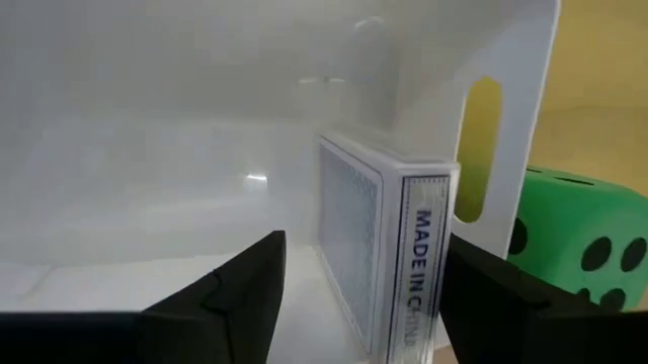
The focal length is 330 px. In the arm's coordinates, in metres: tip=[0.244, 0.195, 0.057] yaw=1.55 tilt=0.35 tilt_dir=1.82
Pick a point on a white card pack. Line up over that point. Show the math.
White card pack: at (388, 188)
Spot straight below the gripper: (357, 242)
Gap right in the image ≈ -0.006 m (as if seen from straight overhead; perspective puts the point's pixel right of the landing spot)
Gap up in the image ≈ 0.026 m
Image right, in the arm's axes = (cos(yaw), sin(yaw)) = (cos(1.55), sin(1.55)) = (0.021, 1.000)
Image up, in the arm's axes = (-sin(yaw), cos(yaw)) = (-1.000, 0.021)
Move = gap right * image right + gap up * image up = -0.006 * (0.021, 1.000) + 0.026 * (-1.000, 0.021) = (-0.026, -0.005) m
Target = tip + move = (0.244, 0.195) + (-0.026, -0.005) = (0.218, 0.190) m
Distance to move = sqrt((-0.026)^2 + (-0.005)^2) = 0.026 m
Already lined up (within 0.02 m)? 0.026 >= 0.02, so no
